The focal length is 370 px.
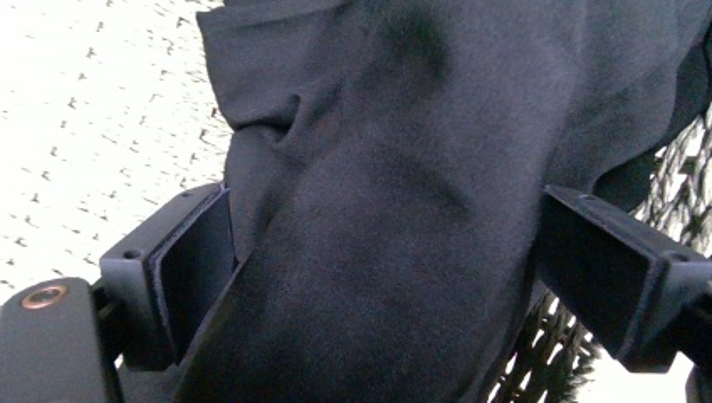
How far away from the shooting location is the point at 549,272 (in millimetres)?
93

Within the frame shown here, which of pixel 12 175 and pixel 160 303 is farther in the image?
pixel 12 175

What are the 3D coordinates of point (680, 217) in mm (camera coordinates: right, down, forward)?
(152, 7, 169)

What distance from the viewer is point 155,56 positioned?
0.144 metres

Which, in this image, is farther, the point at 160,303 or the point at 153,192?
the point at 153,192

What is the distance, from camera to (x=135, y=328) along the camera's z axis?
0.067 metres

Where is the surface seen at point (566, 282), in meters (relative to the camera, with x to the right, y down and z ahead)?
(0.051, 0.019, 0.087)

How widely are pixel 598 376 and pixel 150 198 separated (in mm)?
225

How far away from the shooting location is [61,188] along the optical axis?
148 mm

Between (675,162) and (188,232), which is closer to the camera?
(188,232)

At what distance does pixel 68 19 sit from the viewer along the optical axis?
0.457 ft

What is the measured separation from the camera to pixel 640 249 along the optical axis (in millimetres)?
67

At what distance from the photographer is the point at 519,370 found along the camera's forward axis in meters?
0.174

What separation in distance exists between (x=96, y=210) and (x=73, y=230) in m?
0.013

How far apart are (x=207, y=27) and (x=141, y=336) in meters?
0.108

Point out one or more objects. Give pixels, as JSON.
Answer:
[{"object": "black cloth", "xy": [402, 210]}]

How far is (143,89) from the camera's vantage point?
0.145 m

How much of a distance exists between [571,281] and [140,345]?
0.305ft
